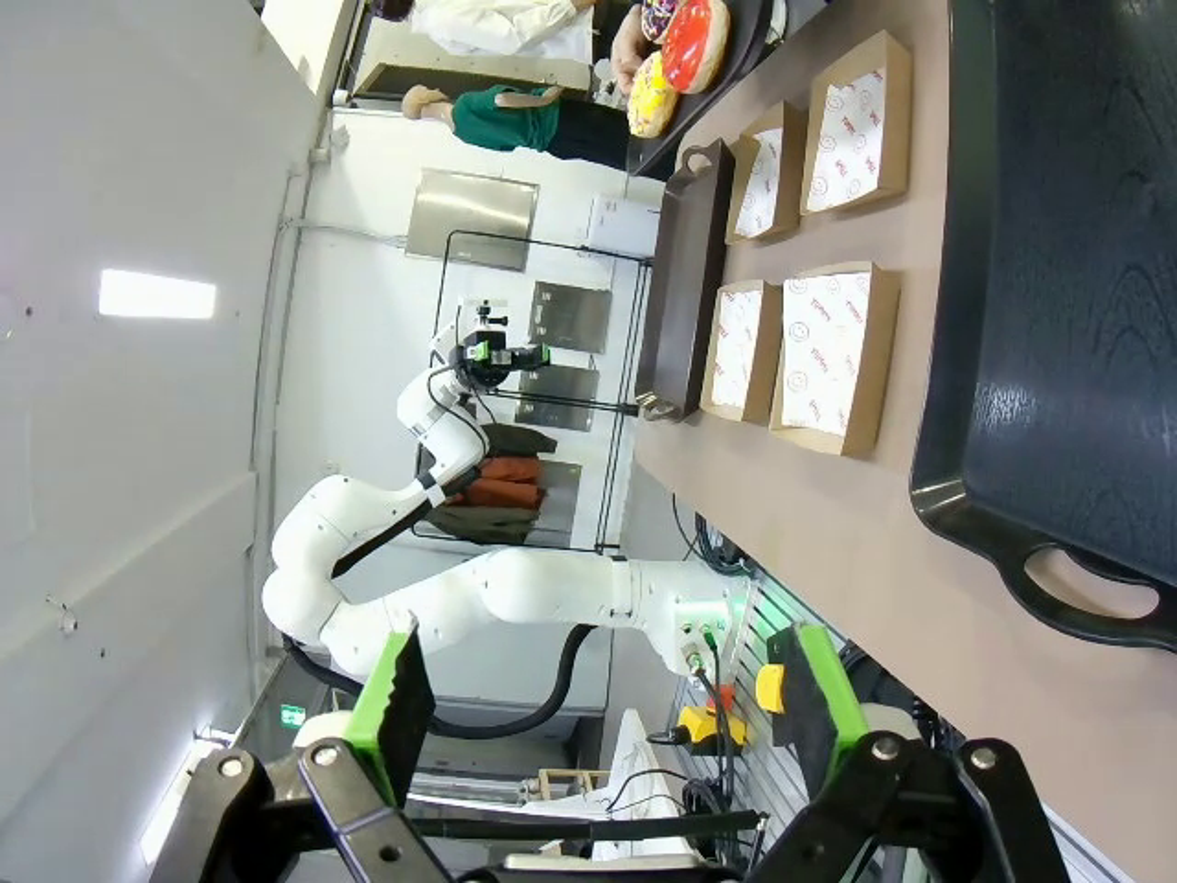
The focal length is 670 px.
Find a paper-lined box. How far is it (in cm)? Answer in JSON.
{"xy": [745, 326], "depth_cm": 68.2}
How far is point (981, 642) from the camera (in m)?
0.33
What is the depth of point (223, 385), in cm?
336.3
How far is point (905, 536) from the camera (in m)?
0.42
